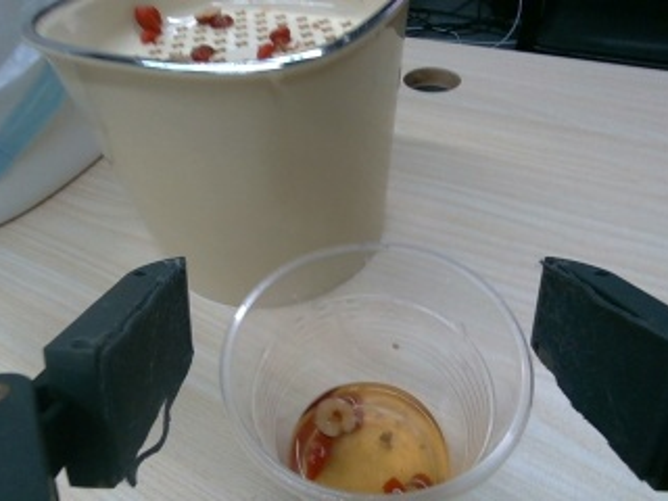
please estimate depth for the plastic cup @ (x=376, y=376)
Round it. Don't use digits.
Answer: nineteen centimetres
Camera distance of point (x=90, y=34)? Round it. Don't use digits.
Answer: twenty centimetres
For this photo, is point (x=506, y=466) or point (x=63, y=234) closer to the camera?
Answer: point (x=506, y=466)
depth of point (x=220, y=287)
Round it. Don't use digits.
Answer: twenty-three centimetres
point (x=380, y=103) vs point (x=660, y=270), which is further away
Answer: point (x=660, y=270)
